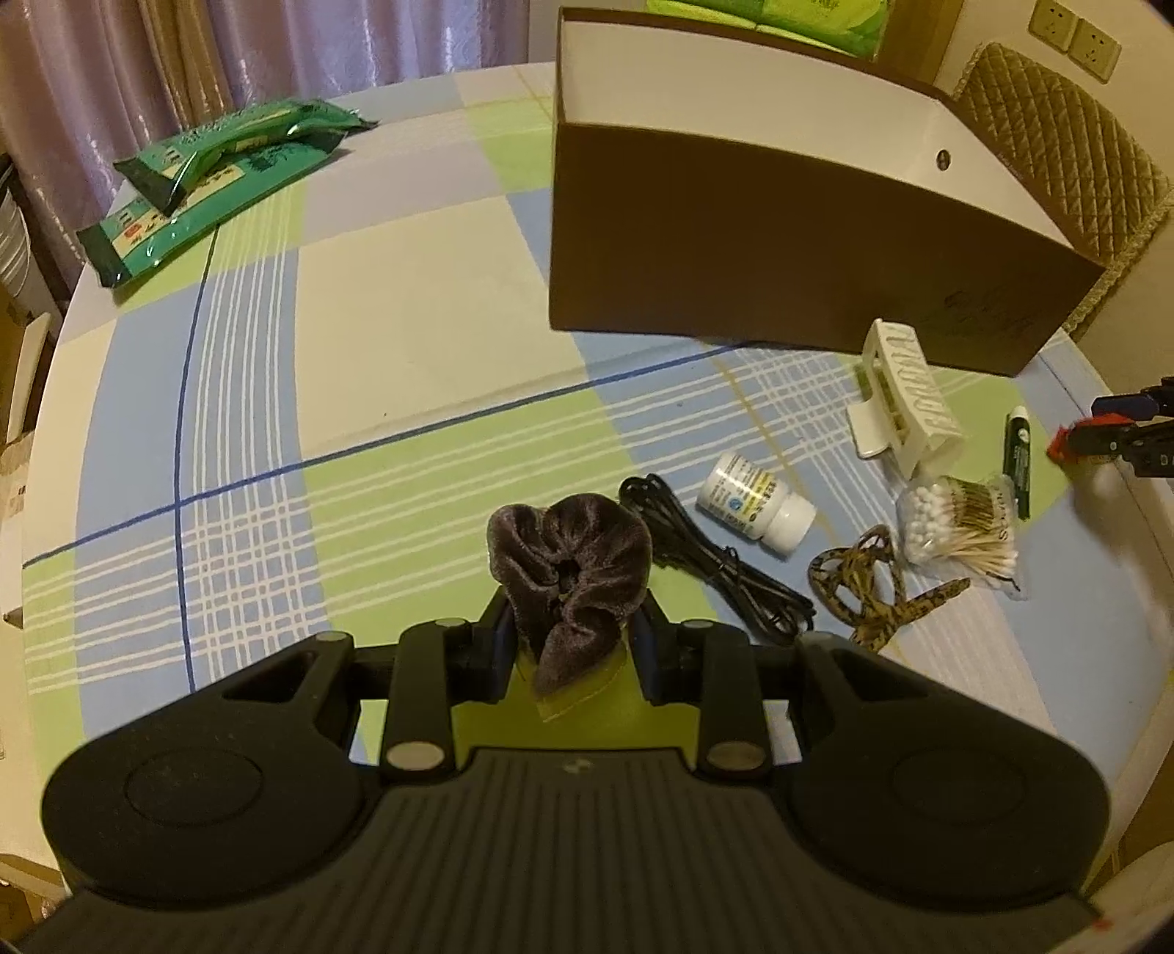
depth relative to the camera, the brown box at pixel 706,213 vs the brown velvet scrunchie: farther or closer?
farther
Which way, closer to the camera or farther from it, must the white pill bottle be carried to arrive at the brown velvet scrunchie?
closer
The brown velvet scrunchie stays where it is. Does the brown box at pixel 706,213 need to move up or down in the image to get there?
down
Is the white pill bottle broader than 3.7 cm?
no
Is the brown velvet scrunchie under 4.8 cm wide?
yes
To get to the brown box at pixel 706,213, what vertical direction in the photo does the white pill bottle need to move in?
up
